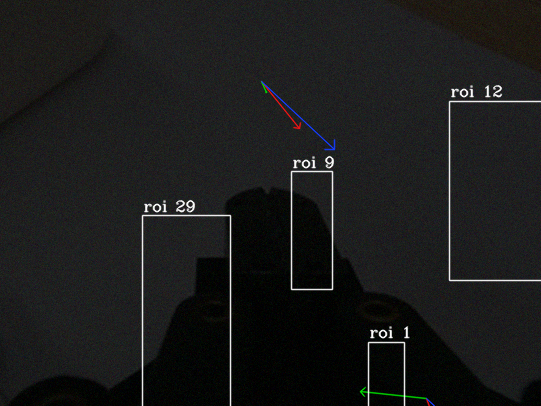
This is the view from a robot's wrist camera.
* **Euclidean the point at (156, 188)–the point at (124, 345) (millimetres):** 67
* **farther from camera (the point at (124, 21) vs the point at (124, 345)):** point at (124, 21)
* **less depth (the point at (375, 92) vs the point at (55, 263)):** point at (55, 263)
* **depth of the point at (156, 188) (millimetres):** 205
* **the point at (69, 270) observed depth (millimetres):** 183
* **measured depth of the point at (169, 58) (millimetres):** 248
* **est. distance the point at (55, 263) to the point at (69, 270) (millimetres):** 7
